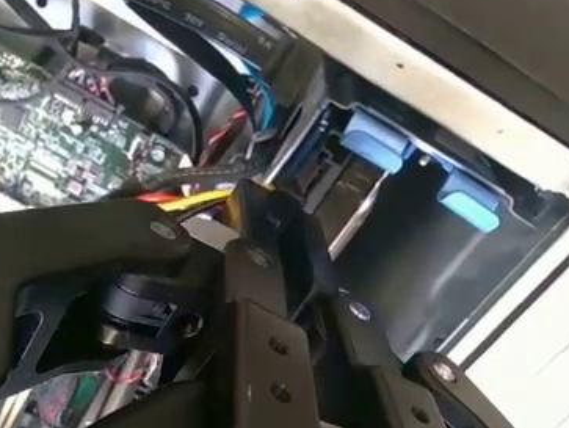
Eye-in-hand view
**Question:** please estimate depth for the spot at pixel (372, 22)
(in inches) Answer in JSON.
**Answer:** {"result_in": 5.5}

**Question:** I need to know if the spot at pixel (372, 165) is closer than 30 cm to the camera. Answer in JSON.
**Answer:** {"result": true}

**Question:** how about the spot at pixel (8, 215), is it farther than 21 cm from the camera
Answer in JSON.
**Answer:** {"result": false}

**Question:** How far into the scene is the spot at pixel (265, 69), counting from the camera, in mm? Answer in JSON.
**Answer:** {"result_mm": 138}

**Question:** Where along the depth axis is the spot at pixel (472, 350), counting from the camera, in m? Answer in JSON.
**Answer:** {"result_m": 0.178}

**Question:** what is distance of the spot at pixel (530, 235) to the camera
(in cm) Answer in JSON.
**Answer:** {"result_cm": 17.3}

